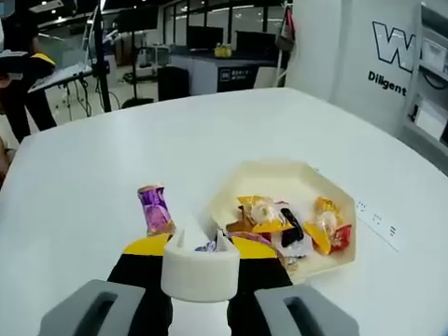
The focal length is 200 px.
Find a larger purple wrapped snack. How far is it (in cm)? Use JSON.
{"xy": [156, 208], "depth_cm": 24.4}
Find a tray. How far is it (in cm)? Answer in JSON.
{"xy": [350, 250], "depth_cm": 15.5}
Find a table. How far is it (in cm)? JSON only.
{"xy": [92, 167], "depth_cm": 33.8}
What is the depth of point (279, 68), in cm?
225.3
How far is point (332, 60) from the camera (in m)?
1.681
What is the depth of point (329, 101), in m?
1.912
